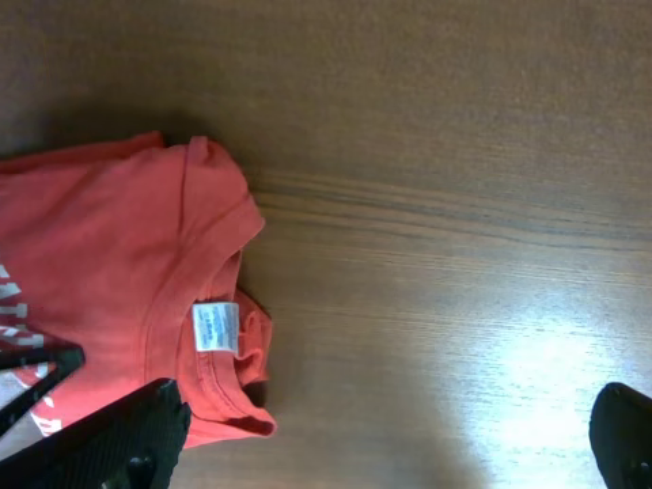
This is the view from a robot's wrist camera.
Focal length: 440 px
the T-shirt at pixel 106,226 forward separation from the jaw tips along the approach axis: 18.6 cm
side shift to align with the T-shirt at pixel 106,226: 18.0 cm left
